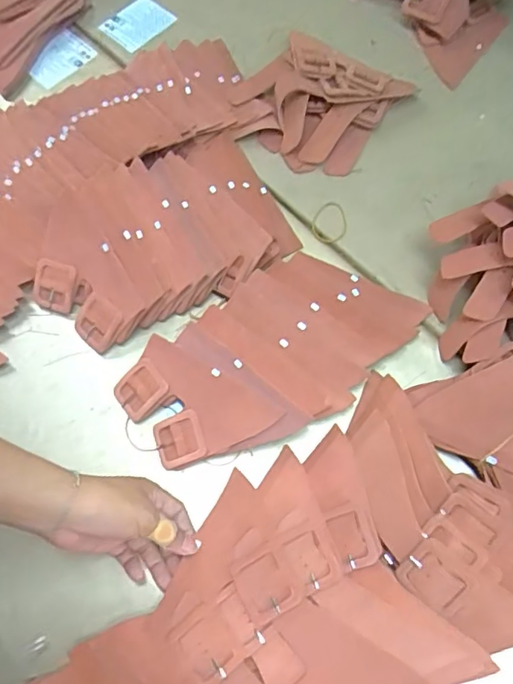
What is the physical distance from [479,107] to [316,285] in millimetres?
325

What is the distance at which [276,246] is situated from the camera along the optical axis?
0.582 meters

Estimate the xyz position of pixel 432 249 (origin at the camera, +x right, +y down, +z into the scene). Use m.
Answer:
(0.189, -0.100, 0.581)

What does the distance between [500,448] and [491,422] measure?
24 millimetres

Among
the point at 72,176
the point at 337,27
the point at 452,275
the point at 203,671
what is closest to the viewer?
the point at 203,671

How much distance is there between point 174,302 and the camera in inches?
21.88

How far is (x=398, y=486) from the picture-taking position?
46.1cm

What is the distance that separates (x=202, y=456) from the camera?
0.499 meters

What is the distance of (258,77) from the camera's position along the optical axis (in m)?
0.652

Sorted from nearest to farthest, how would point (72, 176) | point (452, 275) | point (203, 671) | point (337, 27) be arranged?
point (203, 671), point (452, 275), point (72, 176), point (337, 27)

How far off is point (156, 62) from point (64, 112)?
0.138 metres

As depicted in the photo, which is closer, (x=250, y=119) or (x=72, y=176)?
(x=72, y=176)

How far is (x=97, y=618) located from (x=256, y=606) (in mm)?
147

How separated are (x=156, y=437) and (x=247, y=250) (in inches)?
8.07

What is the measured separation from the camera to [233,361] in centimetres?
51.2

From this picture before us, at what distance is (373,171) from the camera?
24.53 inches

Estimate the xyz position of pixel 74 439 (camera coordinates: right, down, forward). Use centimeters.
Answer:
(-17.8, 9.6, 53.0)

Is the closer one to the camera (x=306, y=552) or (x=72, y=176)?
(x=306, y=552)

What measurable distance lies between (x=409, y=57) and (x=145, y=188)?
15.11 inches

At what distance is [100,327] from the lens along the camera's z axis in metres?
0.550

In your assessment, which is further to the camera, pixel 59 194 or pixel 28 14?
pixel 28 14

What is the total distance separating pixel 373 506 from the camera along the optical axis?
459 mm

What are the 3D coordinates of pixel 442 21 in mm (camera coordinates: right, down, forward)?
(230, -397, 669)
